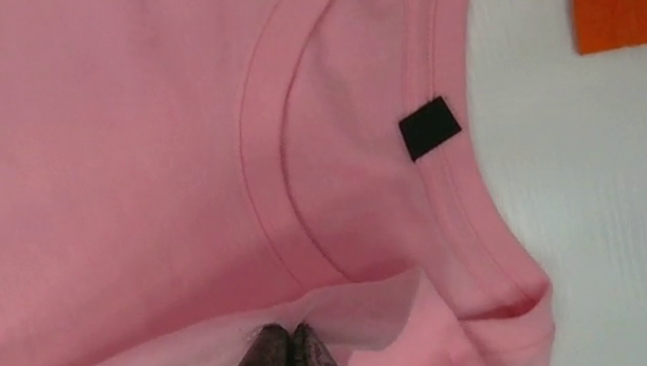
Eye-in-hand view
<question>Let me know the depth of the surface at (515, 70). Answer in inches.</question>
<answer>8.9</answer>
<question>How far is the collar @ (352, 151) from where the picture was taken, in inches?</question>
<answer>9.4</answer>
